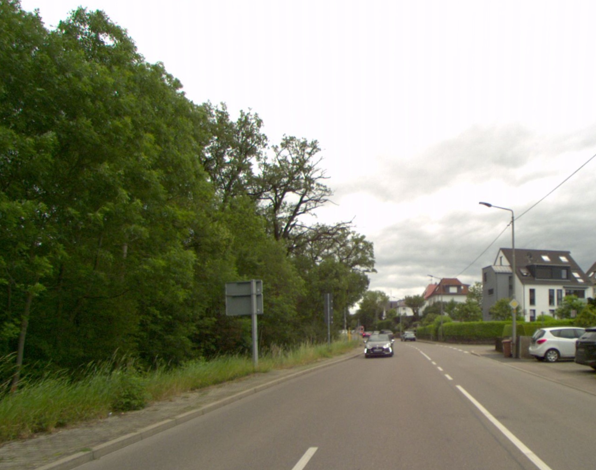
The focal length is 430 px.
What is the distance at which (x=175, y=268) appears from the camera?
516 inches

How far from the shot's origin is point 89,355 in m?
15.1

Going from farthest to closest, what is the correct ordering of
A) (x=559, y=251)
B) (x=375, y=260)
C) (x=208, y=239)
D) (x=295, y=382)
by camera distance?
(x=375, y=260), (x=559, y=251), (x=208, y=239), (x=295, y=382)

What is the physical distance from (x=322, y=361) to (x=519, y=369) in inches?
422

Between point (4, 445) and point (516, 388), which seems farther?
point (516, 388)

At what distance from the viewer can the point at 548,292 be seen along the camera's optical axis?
173 ft

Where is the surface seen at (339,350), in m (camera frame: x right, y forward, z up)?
(2.89, 29.07, -7.97)

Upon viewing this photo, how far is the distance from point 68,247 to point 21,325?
9.60 feet

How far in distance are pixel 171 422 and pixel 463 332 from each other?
41.0 metres

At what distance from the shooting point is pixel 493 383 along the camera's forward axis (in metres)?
10.9

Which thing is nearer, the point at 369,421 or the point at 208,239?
the point at 369,421

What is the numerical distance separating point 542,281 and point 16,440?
195ft

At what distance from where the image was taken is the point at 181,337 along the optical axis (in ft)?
76.0

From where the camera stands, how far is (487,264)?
5818 cm

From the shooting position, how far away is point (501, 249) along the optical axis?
60261 millimetres

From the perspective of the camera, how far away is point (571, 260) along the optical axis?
57.3m

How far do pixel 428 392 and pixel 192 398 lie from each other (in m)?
6.07

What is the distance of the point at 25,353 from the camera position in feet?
43.4

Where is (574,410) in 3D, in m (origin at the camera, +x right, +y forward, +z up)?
(5.55, 7.12, -3.40)

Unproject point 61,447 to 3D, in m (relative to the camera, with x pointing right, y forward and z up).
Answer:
(-3.46, 6.79, -3.21)

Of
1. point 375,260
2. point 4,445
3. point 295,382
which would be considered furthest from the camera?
point 375,260

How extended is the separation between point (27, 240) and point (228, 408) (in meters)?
5.40

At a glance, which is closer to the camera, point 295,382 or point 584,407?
point 584,407
